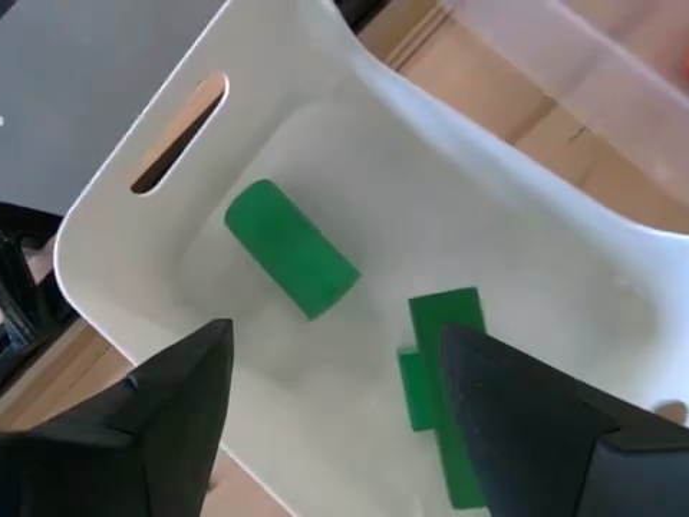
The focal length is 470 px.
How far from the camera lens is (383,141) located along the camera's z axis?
0.227 meters

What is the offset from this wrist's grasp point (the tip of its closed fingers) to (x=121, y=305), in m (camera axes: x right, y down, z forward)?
(-0.088, -0.002, 0.065)

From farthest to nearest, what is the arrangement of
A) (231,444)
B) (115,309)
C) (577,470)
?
(115,309) → (231,444) → (577,470)

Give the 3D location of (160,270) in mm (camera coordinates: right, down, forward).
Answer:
(-89, 6, 217)

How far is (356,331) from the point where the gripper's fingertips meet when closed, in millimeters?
110

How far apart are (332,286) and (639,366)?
0.117 meters

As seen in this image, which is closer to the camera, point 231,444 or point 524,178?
point 231,444

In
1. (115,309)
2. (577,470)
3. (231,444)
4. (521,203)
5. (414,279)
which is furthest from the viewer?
(414,279)

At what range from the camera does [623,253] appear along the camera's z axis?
176 millimetres

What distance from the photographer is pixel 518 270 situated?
0.213m

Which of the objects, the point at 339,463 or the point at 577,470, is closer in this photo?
the point at 577,470

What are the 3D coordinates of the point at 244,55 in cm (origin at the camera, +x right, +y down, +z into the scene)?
(-3.9, -8.0, 17.9)

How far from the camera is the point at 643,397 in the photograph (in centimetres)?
16.5

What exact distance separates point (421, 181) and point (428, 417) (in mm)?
106

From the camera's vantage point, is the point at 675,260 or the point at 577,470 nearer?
the point at 577,470

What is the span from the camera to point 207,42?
0.526 feet

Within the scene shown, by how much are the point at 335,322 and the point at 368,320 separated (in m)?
0.015

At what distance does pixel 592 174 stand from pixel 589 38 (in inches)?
2.50

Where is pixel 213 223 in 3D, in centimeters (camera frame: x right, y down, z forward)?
(-6.7, -1.8, 23.3)

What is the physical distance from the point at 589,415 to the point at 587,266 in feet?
0.500

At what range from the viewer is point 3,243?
221 millimetres

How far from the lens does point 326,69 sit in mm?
208

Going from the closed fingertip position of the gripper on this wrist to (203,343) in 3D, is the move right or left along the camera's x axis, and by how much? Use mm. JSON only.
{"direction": "left", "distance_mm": 27}

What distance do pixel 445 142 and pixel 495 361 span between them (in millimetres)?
130

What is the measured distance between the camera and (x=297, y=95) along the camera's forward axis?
22.7 centimetres

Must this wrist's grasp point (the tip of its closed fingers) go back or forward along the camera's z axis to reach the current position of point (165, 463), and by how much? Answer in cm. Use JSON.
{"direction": "back", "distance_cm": 4.9}

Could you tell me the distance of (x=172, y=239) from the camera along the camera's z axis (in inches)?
8.62
